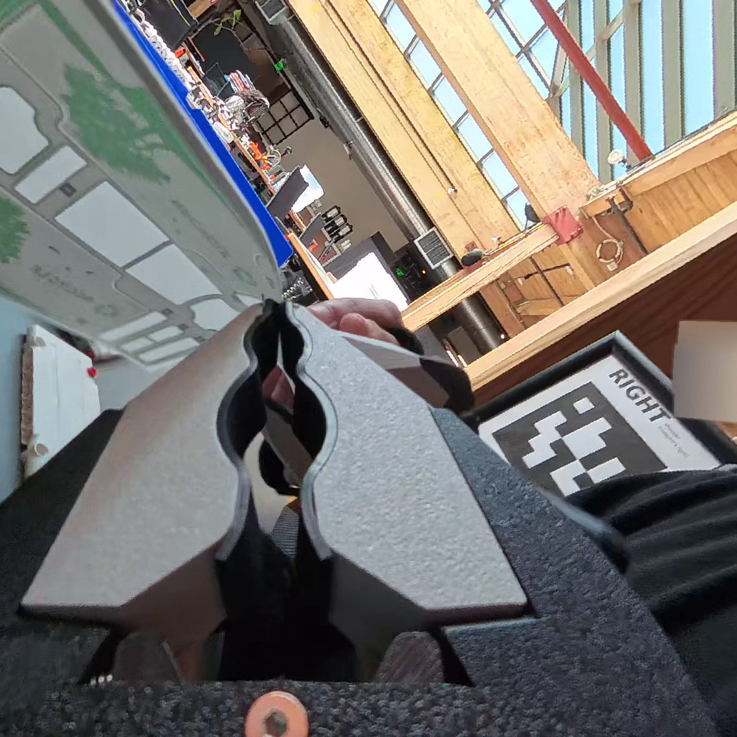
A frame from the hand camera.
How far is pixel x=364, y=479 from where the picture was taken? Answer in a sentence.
The image puts pixel x=364, y=479 at a depth of 8.3 centimeters.

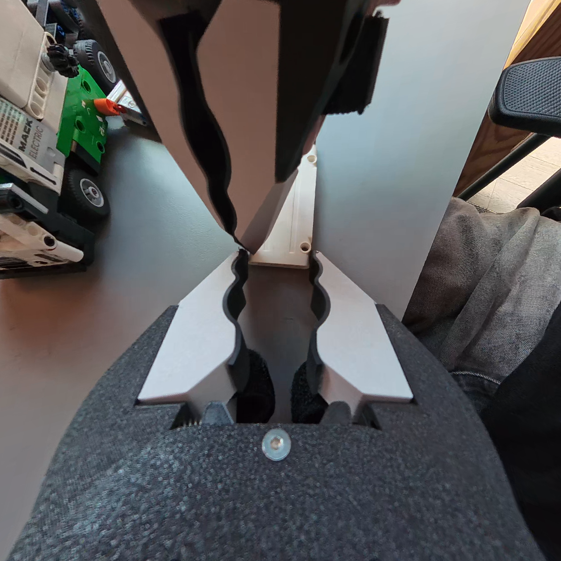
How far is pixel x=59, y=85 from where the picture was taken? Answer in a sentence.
The image puts pixel x=59, y=85 at a depth of 13.2 centimeters.

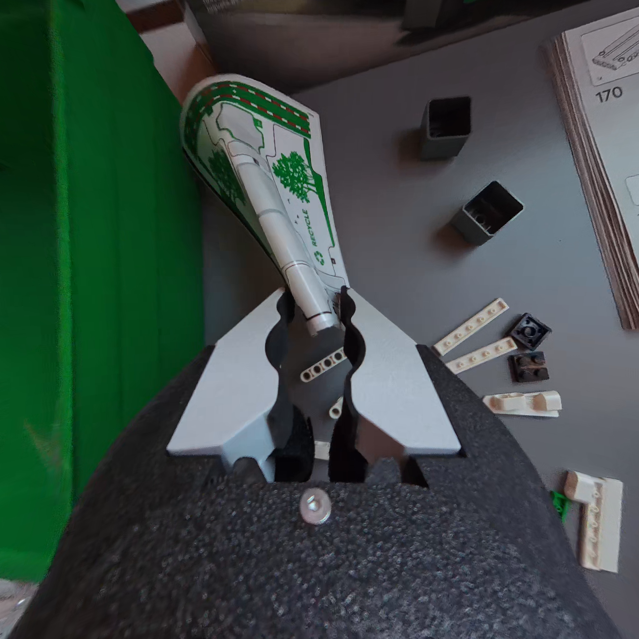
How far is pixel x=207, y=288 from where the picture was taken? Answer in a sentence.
The image puts pixel x=207, y=288 at a depth of 19.2 centimeters.

